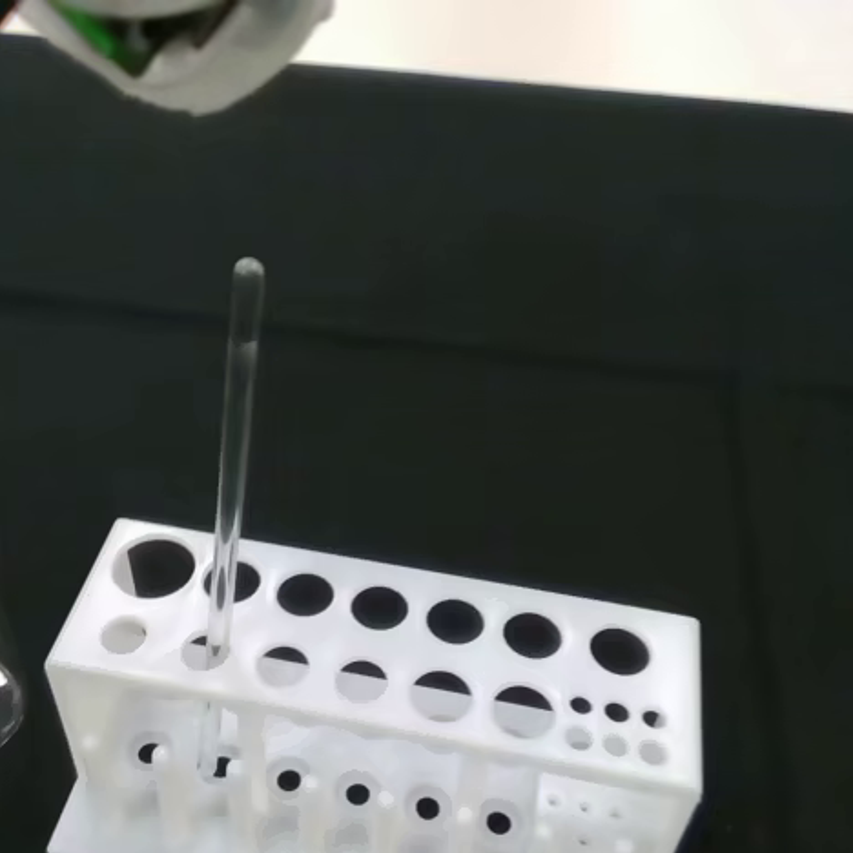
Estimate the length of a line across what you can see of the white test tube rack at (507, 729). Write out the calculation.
Real span ≈ 23.0 cm
Opposite edges: (55, 697), (698, 697)
Span in the image = 698 - 55 = 643 px
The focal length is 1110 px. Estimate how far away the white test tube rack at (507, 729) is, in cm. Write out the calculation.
Distance = focal length × real span / span in the image = 1110 × 23.0 / 643 = 39.7 cm
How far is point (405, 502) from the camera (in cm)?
56.9
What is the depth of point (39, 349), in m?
0.646
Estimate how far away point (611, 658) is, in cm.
41.3
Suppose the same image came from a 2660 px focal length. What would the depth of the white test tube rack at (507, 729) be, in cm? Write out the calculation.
Distance = focal length × real span / span in the image = 2660 × 23.0 / 643 = 95.1 cm
